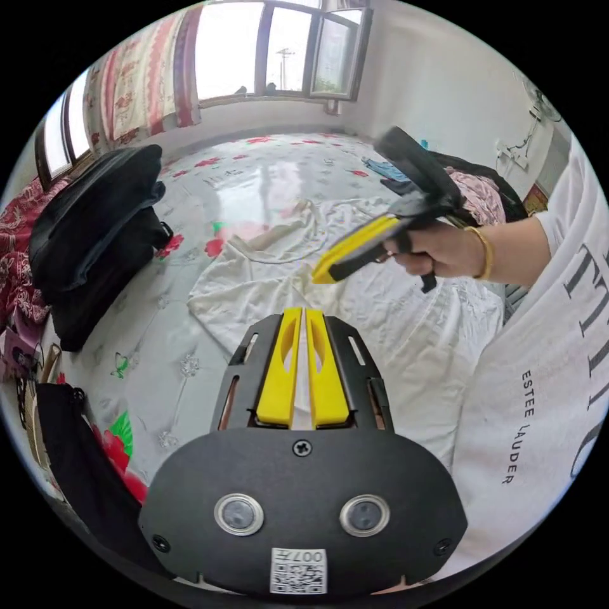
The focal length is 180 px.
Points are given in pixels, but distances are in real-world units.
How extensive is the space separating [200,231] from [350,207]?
431mm

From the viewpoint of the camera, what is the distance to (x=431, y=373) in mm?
257

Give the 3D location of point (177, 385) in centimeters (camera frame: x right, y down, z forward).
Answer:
(-20.4, 11.9, 22.2)

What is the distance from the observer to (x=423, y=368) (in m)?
0.261

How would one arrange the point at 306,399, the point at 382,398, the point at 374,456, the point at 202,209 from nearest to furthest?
the point at 374,456 → the point at 382,398 → the point at 306,399 → the point at 202,209

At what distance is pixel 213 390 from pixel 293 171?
0.805 metres

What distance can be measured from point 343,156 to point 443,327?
3.595ft

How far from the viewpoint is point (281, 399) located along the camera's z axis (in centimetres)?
6.6

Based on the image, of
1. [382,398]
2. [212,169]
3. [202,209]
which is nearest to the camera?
[382,398]

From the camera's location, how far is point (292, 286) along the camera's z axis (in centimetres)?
32.0

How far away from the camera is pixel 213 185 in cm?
54.9

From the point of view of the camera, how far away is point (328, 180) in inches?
23.05

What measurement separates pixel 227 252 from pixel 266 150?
982 mm

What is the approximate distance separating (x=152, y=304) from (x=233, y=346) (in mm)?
215

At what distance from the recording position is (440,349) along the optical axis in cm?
27.9

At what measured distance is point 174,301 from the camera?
29.4cm

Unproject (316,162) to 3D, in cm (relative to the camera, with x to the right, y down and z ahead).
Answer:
(4.6, -72.3, 70.5)

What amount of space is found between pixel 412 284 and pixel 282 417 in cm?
38.9

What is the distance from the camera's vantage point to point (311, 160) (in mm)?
728

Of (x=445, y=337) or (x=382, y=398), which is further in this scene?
(x=445, y=337)

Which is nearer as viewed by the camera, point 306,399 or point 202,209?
point 306,399

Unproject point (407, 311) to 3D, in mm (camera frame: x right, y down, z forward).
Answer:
(197, 3, 317)

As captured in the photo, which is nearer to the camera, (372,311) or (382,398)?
(382,398)
